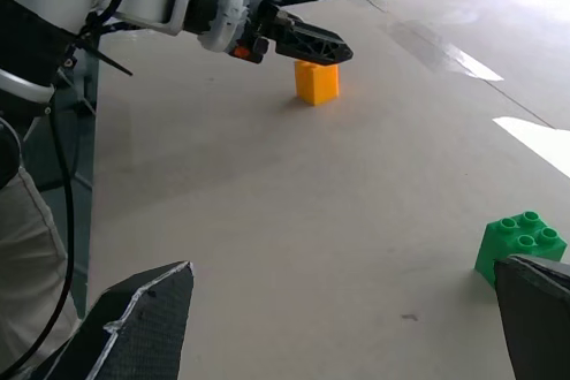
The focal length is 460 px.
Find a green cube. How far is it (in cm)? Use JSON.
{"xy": [522, 234], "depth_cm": 24.7}
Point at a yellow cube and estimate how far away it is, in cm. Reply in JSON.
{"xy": [317, 82], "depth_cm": 43.4}
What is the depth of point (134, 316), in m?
0.071
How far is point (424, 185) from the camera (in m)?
0.342
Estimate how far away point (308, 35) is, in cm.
38.5
